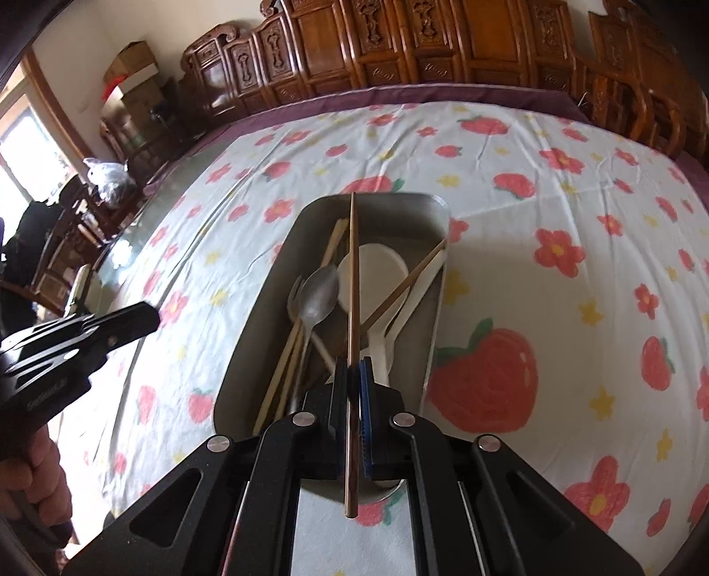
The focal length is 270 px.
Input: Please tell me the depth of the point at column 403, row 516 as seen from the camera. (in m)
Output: The camera is 0.130 meters from the point at column 403, row 516.
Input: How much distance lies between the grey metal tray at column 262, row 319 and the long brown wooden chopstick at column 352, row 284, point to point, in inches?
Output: They're about 3.0 inches apart.
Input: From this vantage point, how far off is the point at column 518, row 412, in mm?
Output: Looks like 145 millimeters.
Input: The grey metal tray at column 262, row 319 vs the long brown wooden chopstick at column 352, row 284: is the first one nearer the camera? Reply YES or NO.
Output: NO
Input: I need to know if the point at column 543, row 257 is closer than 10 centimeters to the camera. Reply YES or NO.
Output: NO
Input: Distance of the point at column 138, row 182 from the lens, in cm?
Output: I'd estimate 112.2 centimeters.
